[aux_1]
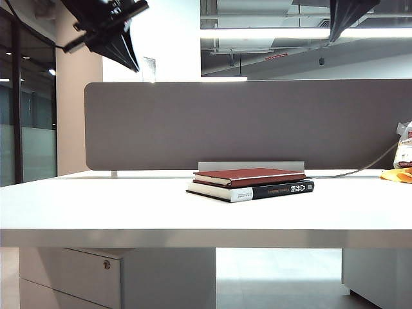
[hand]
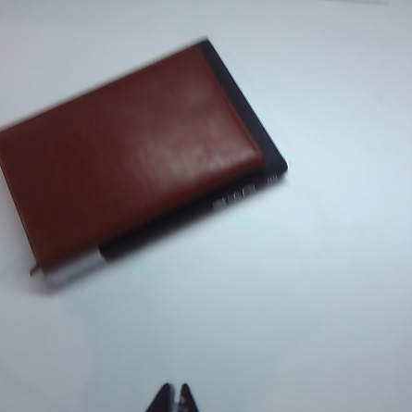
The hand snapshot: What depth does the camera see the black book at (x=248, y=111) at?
0.421m

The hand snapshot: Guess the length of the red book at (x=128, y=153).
0.242m

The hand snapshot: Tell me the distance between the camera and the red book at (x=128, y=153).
0.392m

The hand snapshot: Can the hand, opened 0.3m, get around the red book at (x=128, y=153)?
Yep

